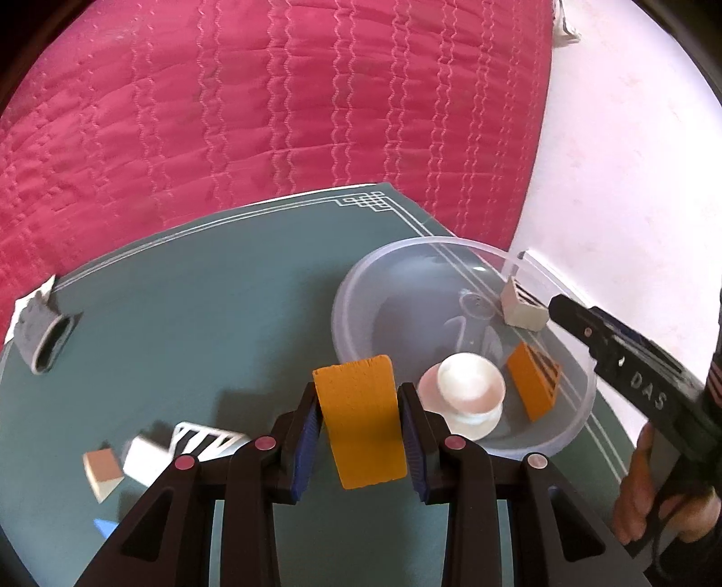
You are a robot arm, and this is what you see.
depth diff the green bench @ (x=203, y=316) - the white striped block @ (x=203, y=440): 11.3 cm
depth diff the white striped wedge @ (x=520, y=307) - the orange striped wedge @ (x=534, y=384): 4.8 cm
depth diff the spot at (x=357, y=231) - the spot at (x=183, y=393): 16.1 cm
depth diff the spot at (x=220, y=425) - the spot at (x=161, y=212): -16.2 cm
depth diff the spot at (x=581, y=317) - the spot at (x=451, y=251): -15.3 cm
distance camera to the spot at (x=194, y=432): 11.7 cm
